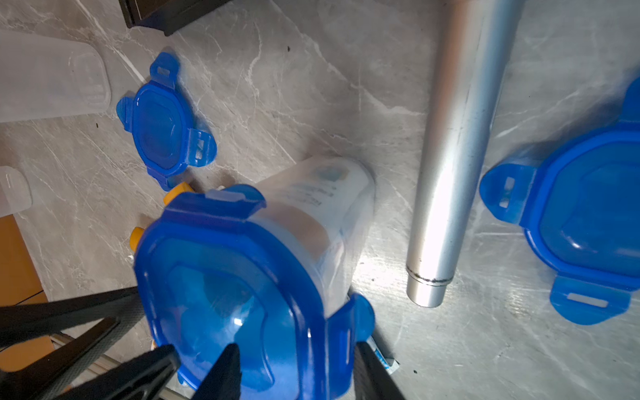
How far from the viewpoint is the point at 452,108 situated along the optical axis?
15.3cm

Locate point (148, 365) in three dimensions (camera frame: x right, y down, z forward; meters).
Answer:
(-0.064, 0.057, 0.094)

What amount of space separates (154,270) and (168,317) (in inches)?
0.81

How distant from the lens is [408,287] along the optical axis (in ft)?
0.675

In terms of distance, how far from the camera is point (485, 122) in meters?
0.150

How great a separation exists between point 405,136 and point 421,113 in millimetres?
17

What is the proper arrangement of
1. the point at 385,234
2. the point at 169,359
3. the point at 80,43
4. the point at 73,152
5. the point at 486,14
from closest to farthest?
the point at 169,359 → the point at 486,14 → the point at 385,234 → the point at 80,43 → the point at 73,152

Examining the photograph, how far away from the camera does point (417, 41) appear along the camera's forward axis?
0.577ft

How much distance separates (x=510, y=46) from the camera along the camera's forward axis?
0.139 m

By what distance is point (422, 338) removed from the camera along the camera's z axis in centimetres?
23.8

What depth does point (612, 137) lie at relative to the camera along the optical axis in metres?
0.148

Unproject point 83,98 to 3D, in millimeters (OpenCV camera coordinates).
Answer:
(-241, -96, 255)

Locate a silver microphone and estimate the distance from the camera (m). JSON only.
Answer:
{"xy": [458, 133], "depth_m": 0.155}

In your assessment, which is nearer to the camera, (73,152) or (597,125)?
(597,125)

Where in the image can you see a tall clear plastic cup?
(320,217)

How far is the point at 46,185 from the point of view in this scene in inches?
15.15

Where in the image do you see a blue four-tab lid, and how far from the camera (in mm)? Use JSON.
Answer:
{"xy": [228, 300], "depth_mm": 88}

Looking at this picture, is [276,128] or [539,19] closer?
[539,19]

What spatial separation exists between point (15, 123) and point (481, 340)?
0.633 meters
